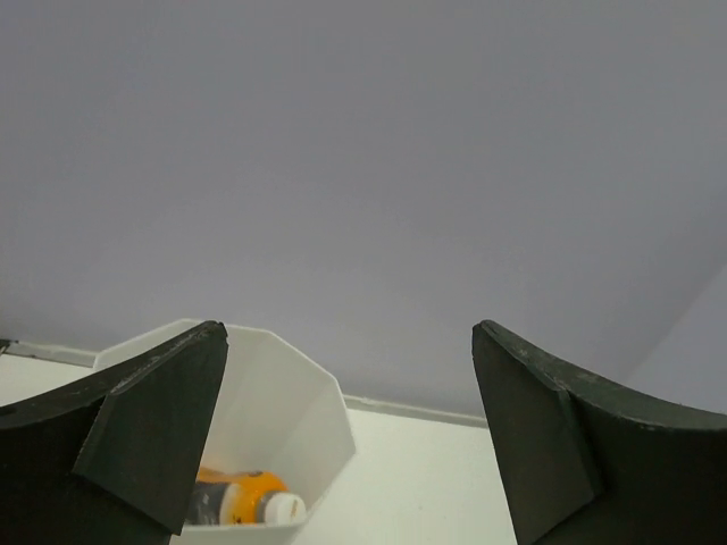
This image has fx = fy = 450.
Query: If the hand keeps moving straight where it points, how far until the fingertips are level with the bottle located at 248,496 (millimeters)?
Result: 10 millimeters.
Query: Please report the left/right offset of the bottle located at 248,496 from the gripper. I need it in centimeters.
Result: Left: 9.4 centimeters.
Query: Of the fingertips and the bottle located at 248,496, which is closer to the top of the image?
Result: The fingertips.
